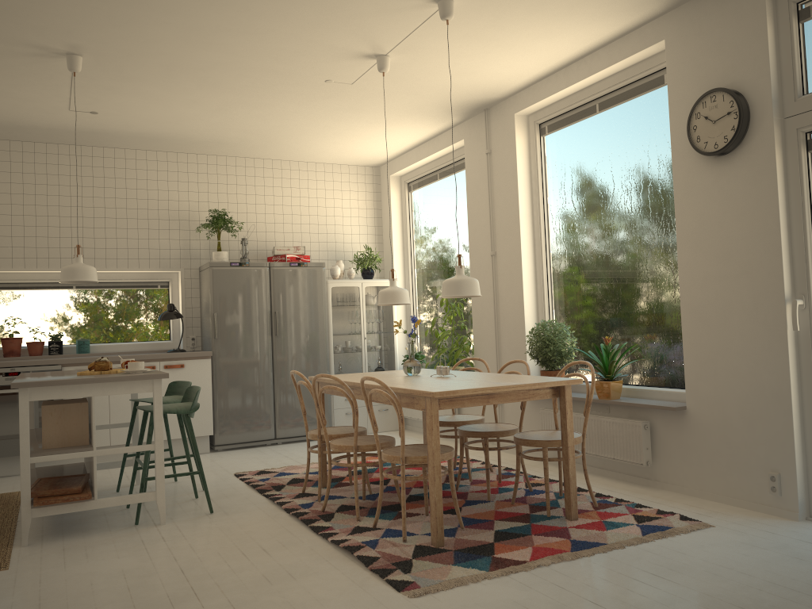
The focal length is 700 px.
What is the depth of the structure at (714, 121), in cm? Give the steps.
Opposite edges: (718, 87), (718, 155)
Real size ~ 37.9 cm
Size in pixels = 155 - 87 = 68 px
Distance = focal length * real size / size in pixels = 700 * 37.9 / 68 = 390.1 cm
